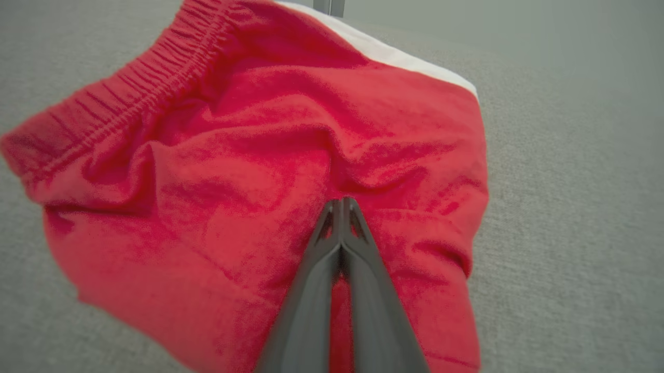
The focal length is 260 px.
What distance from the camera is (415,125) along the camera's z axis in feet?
0.395

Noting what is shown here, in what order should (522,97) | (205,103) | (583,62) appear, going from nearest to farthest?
(205,103) < (522,97) < (583,62)

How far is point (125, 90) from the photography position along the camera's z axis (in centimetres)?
10.4

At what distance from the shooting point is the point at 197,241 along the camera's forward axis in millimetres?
98

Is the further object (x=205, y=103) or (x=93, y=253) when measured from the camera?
(x=205, y=103)

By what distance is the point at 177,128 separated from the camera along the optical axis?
0.119m

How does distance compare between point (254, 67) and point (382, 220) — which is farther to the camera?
point (254, 67)

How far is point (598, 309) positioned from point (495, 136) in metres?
0.108

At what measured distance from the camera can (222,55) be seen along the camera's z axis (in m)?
0.124

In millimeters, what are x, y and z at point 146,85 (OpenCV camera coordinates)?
(-79, -43, 107)

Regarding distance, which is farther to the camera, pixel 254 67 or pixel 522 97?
pixel 522 97

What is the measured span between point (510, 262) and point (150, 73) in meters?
0.179

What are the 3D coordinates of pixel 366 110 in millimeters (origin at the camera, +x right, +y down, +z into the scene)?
(16, -35, 120)

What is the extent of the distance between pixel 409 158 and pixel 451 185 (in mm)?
21

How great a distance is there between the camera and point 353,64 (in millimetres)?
147

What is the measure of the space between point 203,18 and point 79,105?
2.55 inches

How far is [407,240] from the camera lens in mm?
91

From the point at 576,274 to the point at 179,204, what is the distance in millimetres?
177

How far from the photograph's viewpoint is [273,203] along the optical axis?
10.4 cm

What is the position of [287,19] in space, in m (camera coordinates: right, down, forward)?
(-0.023, -0.085, 0.129)

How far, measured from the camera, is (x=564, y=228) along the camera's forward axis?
0.128 meters

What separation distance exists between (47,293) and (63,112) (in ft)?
0.229

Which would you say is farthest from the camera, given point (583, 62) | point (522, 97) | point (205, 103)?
point (583, 62)
